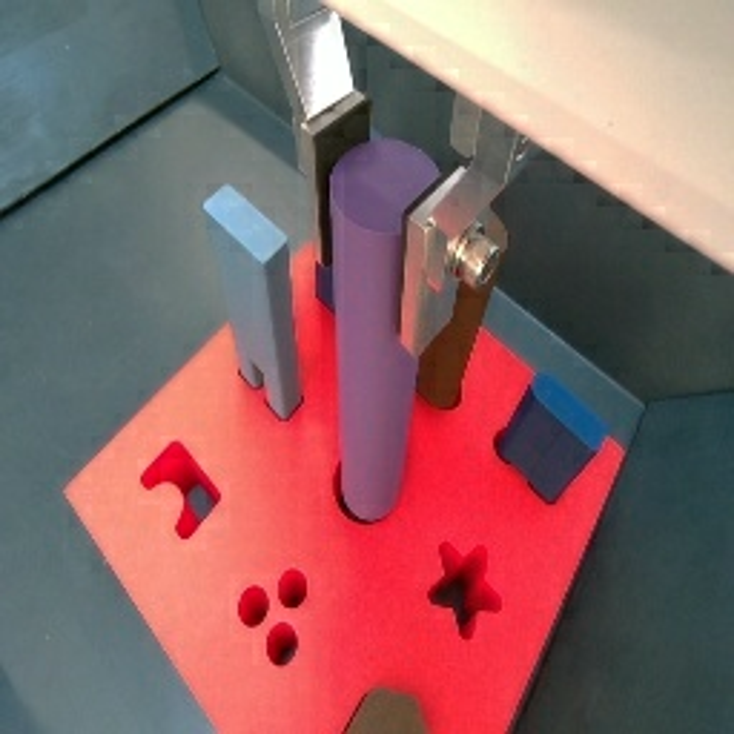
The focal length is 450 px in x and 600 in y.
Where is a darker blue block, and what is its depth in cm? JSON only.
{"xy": [551, 434], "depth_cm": 22.4}
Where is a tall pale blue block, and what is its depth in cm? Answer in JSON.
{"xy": [253, 256], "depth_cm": 18.5}
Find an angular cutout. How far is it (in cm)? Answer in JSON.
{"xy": [173, 465], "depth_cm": 26.7}
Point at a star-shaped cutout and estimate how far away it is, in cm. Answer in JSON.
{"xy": [465, 589], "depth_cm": 26.5}
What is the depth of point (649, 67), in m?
0.056
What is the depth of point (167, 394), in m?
0.270
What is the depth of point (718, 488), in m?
0.259
